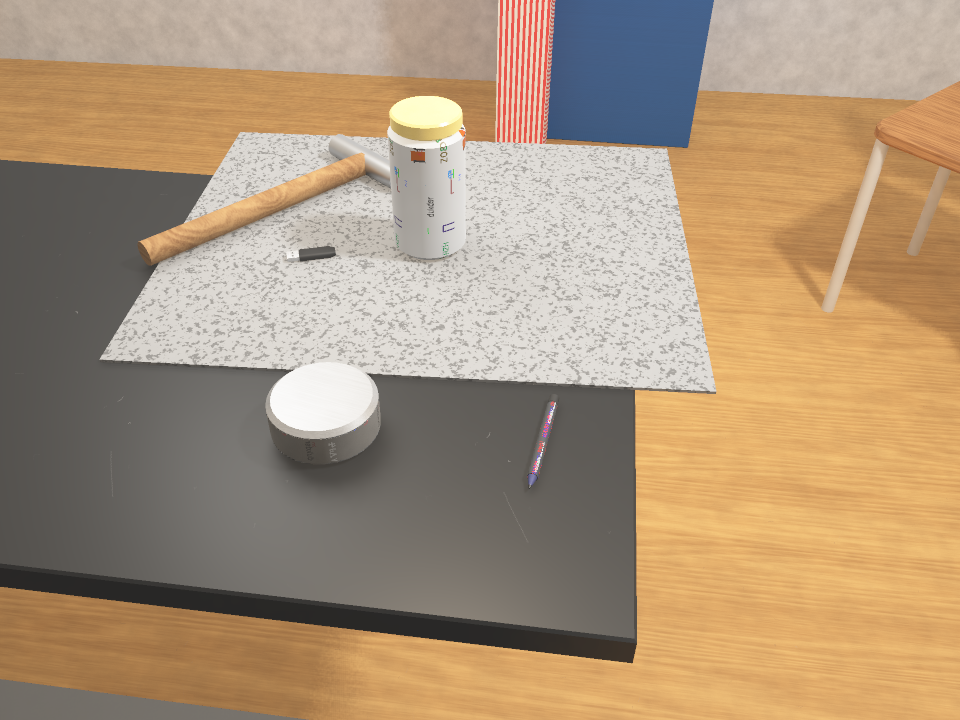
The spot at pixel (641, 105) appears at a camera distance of 2.61 metres.
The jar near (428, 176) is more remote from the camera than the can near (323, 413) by 0.15 metres.
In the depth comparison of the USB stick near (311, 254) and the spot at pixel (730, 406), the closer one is the USB stick near (311, 254).
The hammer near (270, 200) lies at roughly 0.90 metres from the camera.
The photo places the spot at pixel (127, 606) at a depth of 1.43 metres.
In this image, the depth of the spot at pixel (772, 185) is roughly 2.51 metres.
